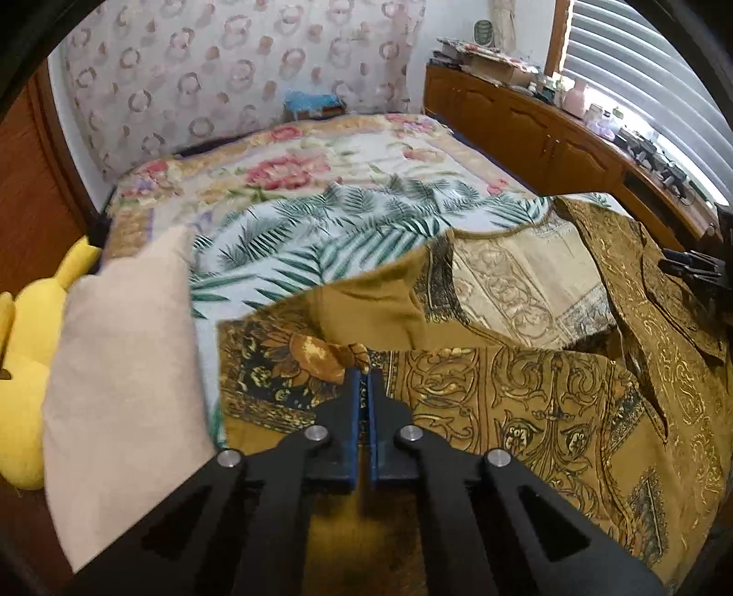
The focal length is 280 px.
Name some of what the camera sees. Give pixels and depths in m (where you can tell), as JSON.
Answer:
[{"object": "palm-leaf cloth", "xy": [321, 229], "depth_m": 0.511}, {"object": "mustard-gold patterned garment", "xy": [527, 394], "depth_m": 0.113}, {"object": "beige pillow", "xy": [124, 367]}, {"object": "yellow plush toy", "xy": [23, 358]}]

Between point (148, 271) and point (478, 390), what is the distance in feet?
0.594

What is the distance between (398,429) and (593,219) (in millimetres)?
309

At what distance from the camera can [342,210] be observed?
569 mm

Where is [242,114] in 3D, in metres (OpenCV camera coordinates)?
(-0.739, -1.157, 1.314)

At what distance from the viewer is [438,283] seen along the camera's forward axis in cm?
16.1

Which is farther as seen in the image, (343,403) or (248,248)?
(248,248)

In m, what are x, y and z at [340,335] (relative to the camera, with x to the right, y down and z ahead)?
(-0.011, 0.015, 0.134)

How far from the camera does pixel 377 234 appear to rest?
0.192 meters

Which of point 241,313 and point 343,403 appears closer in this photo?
point 343,403

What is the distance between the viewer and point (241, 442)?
10.4 cm

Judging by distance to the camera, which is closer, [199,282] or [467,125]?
[199,282]

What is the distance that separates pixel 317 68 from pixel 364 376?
1889 millimetres

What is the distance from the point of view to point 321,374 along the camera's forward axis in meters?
0.118

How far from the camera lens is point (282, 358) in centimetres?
12.1

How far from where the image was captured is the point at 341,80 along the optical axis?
4.510 feet

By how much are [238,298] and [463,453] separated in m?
0.143

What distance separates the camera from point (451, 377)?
11.9 centimetres
